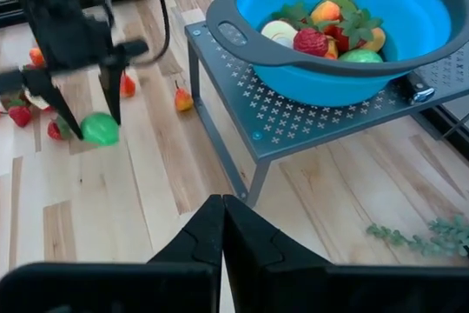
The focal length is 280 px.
Query: If the image is revealed gradually from the bottom up, which of the red strawberry at (310, 39) or the bright green toy fruit at (100, 126) appears first?
Options: the bright green toy fruit | the red strawberry
Result: the bright green toy fruit
Query: From the camera's view, the space between the bright green toy fruit at (100, 126) and the red strawberry at (310, 39) lies on which side of the red strawberry at (310, 39), right or left?
Options: left | right
Result: left
Query: If the camera pans left, does the blue bowl at (427, 27) leave the frame earlier or later than whatever is at the centre right now?
Options: later | earlier
Result: earlier
